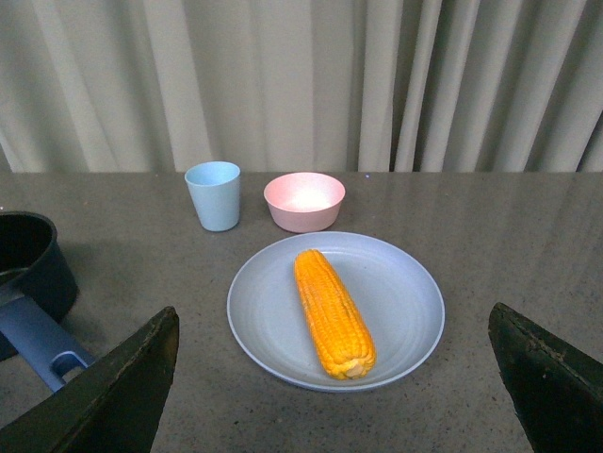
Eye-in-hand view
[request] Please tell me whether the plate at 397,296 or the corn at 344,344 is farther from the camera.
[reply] the plate
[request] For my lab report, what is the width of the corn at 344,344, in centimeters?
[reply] roughly 4.9 centimeters
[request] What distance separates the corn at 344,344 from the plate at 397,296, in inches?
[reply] roughly 5.0 inches
